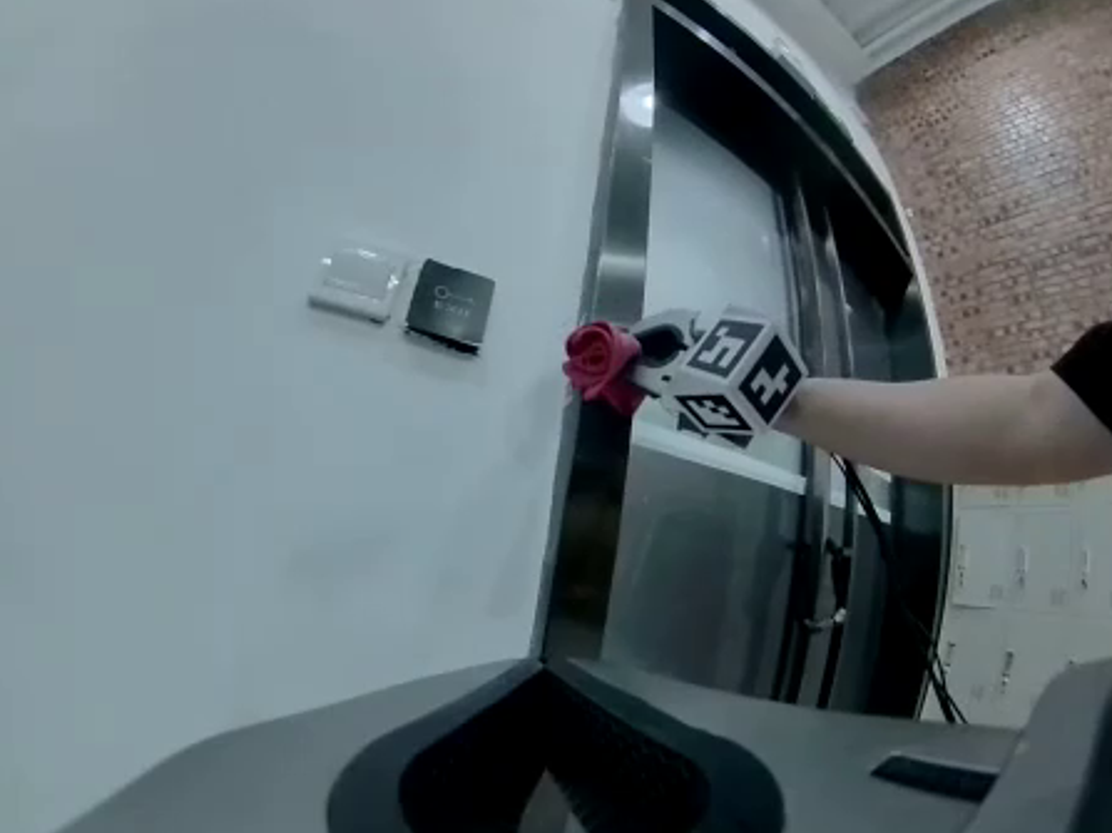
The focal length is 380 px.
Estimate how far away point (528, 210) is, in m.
0.445
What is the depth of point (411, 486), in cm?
36.1
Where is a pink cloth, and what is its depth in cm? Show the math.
Location: (598, 351)
Edge pixels: (594, 398), (621, 328)
Span in pixels = √((621 − 594)² + (398 − 328)²) = 75 px
Actual span ≈ 7.4 cm
Distance = focal length × actual span / span in pixels = 380 × 7.4 / 75 = 37.5 cm
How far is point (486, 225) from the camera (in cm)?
41.8
